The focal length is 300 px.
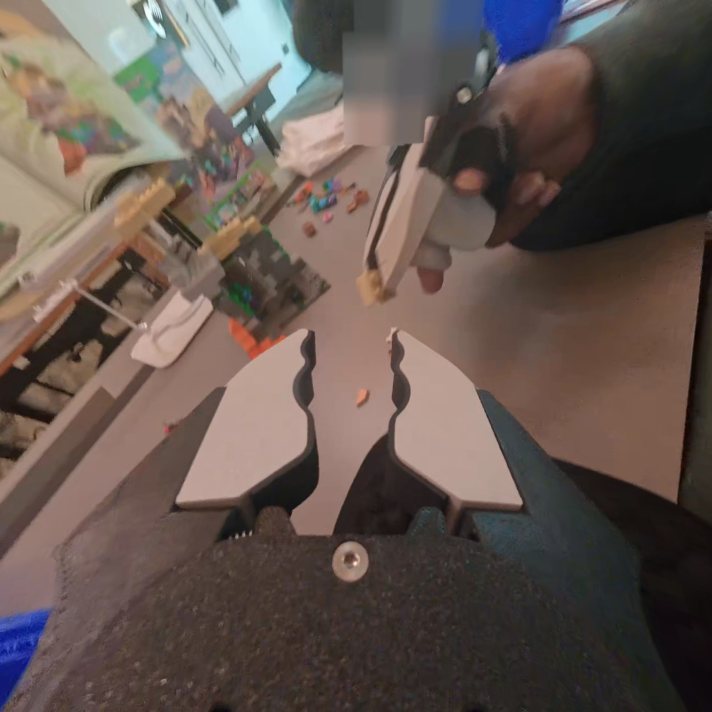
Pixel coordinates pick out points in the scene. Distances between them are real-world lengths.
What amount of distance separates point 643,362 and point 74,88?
2.146ft

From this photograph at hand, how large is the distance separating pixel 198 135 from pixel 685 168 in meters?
0.677

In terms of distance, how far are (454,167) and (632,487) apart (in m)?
0.174

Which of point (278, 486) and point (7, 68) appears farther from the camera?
point (7, 68)

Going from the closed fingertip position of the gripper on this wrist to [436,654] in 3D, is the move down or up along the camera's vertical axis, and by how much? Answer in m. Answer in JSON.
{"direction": "down", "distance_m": 0.049}

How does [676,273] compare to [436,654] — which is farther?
[676,273]

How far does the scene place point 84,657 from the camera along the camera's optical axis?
0.039 m

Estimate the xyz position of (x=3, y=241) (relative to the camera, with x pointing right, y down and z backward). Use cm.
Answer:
(-40.4, -13.1, -34.2)

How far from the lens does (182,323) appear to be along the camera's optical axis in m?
0.493

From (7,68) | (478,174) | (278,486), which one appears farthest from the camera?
(7,68)

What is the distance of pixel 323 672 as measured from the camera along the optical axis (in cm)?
3.8

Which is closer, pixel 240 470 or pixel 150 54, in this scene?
pixel 240 470

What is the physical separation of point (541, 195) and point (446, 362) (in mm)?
158

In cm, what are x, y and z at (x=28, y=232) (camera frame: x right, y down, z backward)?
(-38.6, -14.5, -35.2)

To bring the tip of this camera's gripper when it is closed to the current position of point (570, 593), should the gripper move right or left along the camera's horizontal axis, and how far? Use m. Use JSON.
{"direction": "right", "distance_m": 0.037}

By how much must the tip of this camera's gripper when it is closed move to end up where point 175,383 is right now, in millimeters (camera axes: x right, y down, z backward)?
(-246, 47, -265)

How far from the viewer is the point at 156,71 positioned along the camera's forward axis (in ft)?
1.607

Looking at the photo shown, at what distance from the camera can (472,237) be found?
16.3 cm

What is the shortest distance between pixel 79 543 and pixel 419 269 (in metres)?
0.404

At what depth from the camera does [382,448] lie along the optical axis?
8.05 inches

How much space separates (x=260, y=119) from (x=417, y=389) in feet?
8.339

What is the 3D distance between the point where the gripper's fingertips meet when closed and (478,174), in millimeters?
101

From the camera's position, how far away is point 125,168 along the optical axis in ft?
1.333

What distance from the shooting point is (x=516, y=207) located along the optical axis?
191mm

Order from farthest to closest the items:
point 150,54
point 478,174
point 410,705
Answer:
point 150,54, point 478,174, point 410,705

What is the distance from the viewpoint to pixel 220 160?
1.906 feet

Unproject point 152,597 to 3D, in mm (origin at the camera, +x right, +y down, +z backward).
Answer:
(-30, 36, -45)
